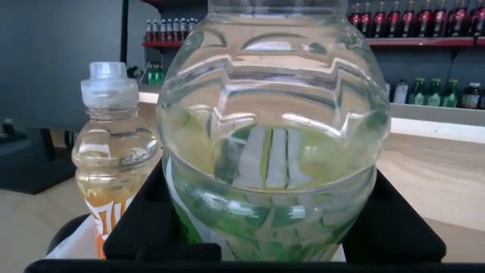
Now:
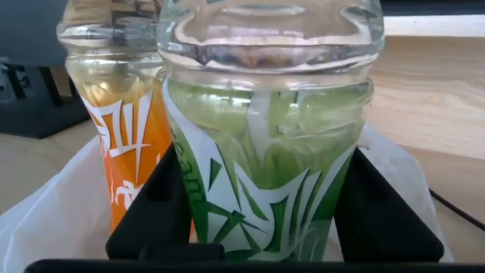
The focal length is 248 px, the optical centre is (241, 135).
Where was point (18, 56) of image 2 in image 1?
[22, 117]
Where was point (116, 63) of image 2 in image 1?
[111, 179]
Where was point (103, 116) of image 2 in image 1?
[99, 212]
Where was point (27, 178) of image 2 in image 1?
[21, 238]
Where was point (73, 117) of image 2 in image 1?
[66, 172]
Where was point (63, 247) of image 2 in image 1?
out of view
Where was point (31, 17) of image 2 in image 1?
[38, 85]
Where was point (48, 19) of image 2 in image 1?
[53, 88]
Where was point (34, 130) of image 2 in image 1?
[29, 186]
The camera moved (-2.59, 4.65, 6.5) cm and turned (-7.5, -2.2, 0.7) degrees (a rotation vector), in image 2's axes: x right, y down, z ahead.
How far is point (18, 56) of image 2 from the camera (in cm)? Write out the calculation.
In image 1: (22, 117)
Lens distortion: small
Without the rotation = (22, 117) rotated by (7.5, 2.2, -0.7) degrees = (34, 88)
Shift in y = 88 − 56 = 32 px
Pixels from centre = 88 − 135 = -47 px
Depth = (focal length × move down − pixels from centre × move ahead) / shift = (248 × 4.65 − (-47) × 6.5) / 32 = (1153.2 − (-305.5)) / 32 = 1458.7 / 32 = 45.6 cm
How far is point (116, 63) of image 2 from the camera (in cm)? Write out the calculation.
In image 1: (111, 179)
Lens distortion: small
Without the rotation = (111, 179) rotated by (7.5, 2.2, -0.7) degrees = (125, 147)
Shift in y = 147 − 63 = 84 px
Pixels from centre = 147 − 135 = 12 px
Depth = (focal length × move down − pixels from centre × move ahead) / shift = (248 × 4.65 − 12 × 6.5) / 84 = (1153.2 − 78) / 84 = 1075.2 / 84 = 12.8 cm
